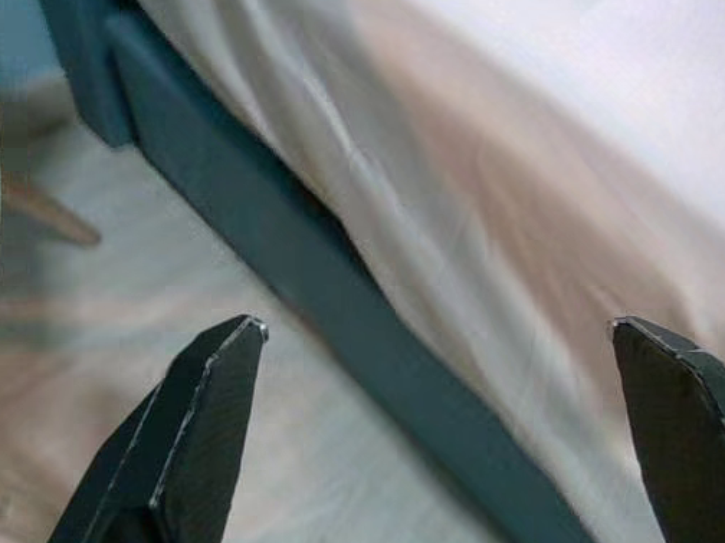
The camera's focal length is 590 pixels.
Of point (156, 252) and point (443, 145), nearest the camera position is point (443, 145).
The distance separating point (156, 252) and point (443, 145) is roughly 51 centimetres.
The distance separating point (662, 161) and point (166, 438) is roughly 30 centimetres.
Along the camera's viewing axis, point (662, 161) is 30 centimetres out.
